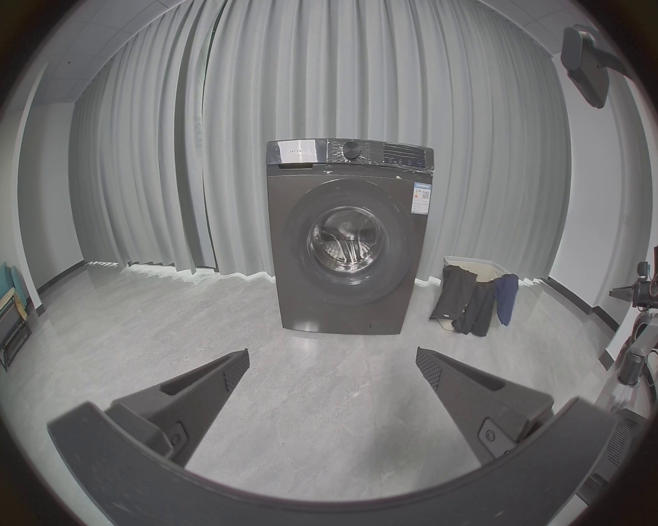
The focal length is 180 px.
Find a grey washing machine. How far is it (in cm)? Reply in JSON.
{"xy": [350, 203], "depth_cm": 60.2}
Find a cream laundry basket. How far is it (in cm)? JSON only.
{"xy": [487, 271], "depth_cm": 87.4}
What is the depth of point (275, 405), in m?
0.511
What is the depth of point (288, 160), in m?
0.543
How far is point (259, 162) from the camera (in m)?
0.993
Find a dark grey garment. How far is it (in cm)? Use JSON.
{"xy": [458, 280], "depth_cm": 71.7}
